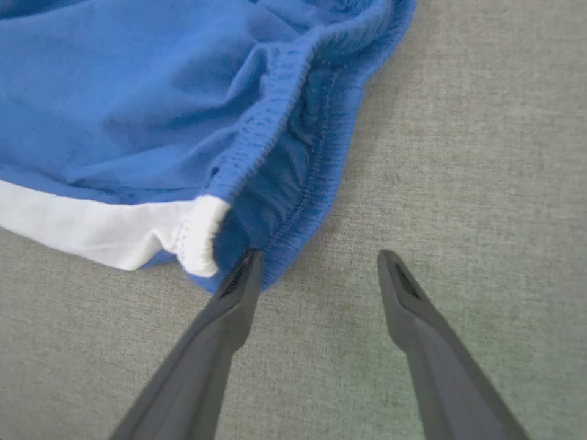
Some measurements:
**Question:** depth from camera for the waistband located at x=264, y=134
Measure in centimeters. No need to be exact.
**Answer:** 10 centimeters.

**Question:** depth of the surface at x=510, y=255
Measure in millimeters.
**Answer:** 100 millimeters.

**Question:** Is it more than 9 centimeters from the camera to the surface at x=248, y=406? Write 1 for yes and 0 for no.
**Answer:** 1

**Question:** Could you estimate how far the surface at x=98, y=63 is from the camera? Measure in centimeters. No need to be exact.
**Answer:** 15 centimeters.

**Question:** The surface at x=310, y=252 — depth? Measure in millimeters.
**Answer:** 120 millimeters.

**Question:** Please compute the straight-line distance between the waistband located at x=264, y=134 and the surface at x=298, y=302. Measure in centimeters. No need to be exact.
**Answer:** 6 centimeters.

